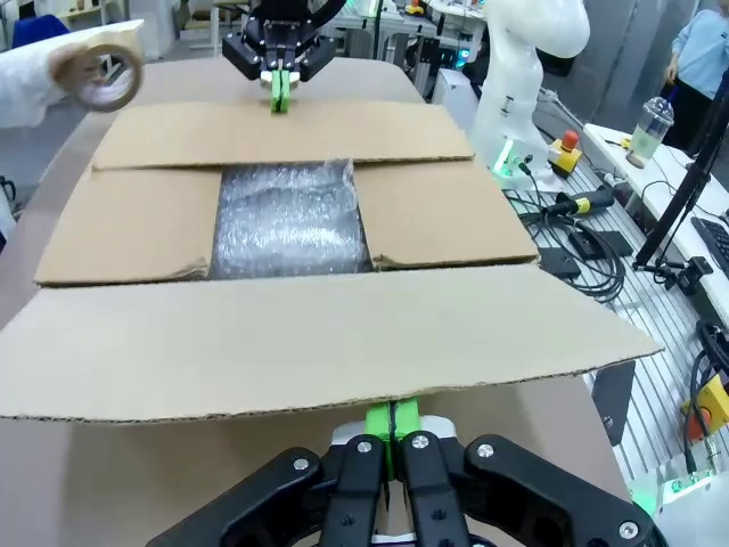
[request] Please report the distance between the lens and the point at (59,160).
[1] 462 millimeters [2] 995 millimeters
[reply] 1
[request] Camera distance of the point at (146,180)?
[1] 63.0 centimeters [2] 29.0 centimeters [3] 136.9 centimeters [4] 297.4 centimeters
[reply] 2
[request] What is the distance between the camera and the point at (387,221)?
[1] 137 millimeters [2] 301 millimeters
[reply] 2
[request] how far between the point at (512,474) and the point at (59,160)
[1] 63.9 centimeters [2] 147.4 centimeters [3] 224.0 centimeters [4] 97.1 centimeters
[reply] 1
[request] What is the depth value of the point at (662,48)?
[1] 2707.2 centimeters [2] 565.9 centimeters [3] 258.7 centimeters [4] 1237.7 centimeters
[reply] 3
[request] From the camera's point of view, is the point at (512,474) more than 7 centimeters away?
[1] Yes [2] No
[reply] 1
